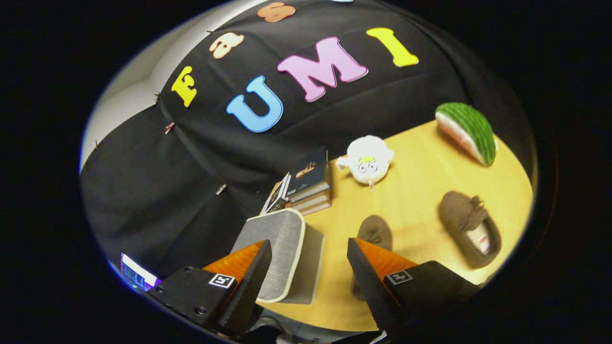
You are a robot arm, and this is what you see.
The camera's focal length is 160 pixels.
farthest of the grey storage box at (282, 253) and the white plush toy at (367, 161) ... The white plush toy
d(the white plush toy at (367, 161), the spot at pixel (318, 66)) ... 0.591 m
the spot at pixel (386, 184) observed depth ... 0.466 m
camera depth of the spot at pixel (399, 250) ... 0.276 m
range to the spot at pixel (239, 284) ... 0.067 m
